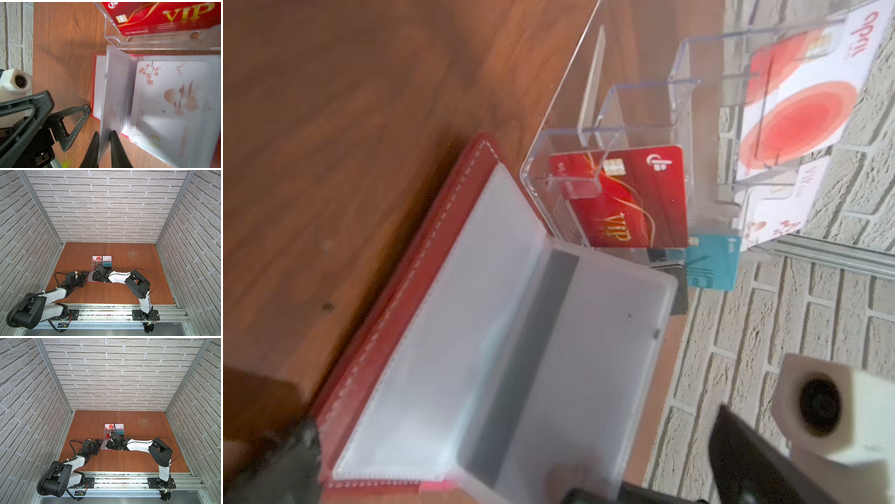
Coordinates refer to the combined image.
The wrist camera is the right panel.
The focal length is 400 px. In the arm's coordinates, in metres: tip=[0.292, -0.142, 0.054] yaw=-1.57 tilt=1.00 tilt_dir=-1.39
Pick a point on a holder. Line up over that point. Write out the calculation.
Holder: at (405, 304)
Spot straight below the gripper: (402, 374)
Offset right in the picture ≈ 0.004 m
Offset up in the picture ≈ 0.019 m
Picture right, in the arm's axes = (cos(yaw), sin(yaw)) = (cos(-1.57), sin(-1.57)) = (0.001, -1.000)
Picture up, in the arm's axes = (-sin(yaw), cos(yaw)) = (1.000, 0.001)
Move = offset right * picture right + offset up * picture up = 0.004 * (0.001, -1.000) + 0.019 * (1.000, 0.001) = (0.019, -0.004) m
New position = tip + move = (0.292, -0.142) + (0.019, -0.004) = (0.311, -0.146) m
Distance to move = sqrt(0.019^2 + (-0.004)^2) = 0.019 m
Lined up before moving (within 0.02 m)? 0.019 < 0.02, so yes
